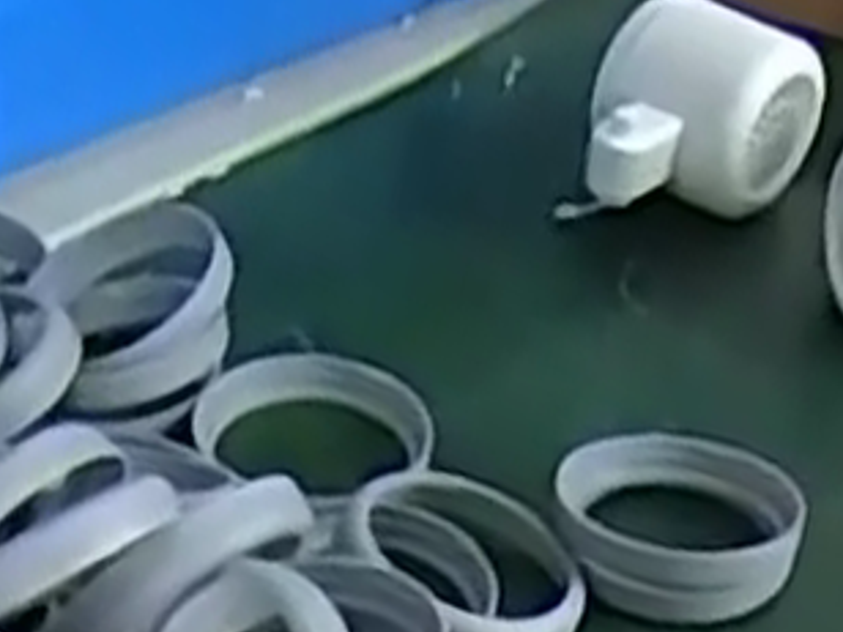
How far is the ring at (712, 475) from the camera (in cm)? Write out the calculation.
Endpoints: (552, 515), (807, 515)
True size: about 6.1 cm
Apparent size = 807 - 552 = 255 px
Focal length: about 2040 px
Distance = focal length * true size / apparent size = 2040 * 6.1 / 255 = 48.8 cm
